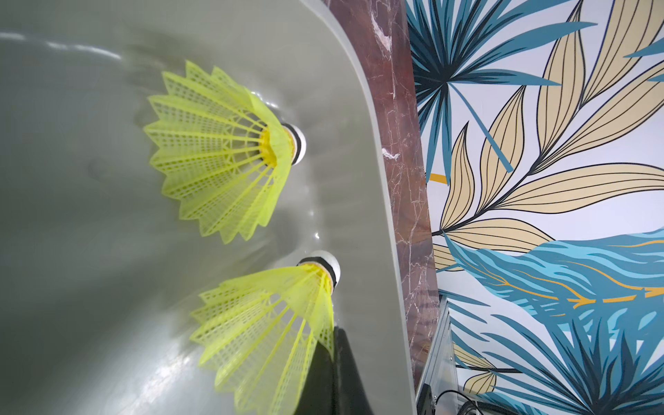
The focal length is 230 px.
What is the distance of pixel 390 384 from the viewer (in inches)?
7.66

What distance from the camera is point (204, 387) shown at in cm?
11.8

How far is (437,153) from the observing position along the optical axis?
49.3 centimetres

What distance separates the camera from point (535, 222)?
431 mm

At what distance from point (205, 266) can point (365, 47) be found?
0.918 feet

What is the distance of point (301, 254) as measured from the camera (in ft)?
0.572

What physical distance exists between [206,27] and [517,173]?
0.513 m

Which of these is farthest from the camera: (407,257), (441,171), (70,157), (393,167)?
(441,171)

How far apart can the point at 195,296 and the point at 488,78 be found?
0.520 meters

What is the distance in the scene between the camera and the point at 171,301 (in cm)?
10.7

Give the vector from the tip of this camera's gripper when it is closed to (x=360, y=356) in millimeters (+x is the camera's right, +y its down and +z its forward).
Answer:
(26, 73, 110)

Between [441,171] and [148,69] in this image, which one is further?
[441,171]

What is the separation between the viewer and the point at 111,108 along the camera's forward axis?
92 mm

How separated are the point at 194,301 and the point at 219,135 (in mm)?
79

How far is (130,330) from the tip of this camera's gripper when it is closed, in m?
0.083

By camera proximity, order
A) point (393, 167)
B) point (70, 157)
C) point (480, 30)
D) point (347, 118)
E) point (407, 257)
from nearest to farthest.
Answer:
point (70, 157)
point (347, 118)
point (393, 167)
point (407, 257)
point (480, 30)

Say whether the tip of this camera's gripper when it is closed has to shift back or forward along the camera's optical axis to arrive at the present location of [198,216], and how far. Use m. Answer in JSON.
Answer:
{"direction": "forward", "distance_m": 0.020}

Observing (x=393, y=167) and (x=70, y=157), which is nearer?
(x=70, y=157)

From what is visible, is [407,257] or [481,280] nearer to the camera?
[407,257]

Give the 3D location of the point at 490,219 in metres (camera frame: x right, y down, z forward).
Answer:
(0.325, 0.024, 0.473)

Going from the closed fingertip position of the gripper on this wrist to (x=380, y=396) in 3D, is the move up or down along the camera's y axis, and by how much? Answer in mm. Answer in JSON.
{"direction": "down", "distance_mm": 105}

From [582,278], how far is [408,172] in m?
0.366

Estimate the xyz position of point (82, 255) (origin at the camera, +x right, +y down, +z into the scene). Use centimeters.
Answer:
(-9.1, 1.7, 8.5)

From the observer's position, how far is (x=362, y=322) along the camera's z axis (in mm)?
195

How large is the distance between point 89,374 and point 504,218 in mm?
572

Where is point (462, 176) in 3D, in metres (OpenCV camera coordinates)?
(0.271, -0.059, 0.480)

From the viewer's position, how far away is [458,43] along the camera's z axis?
0.420 meters
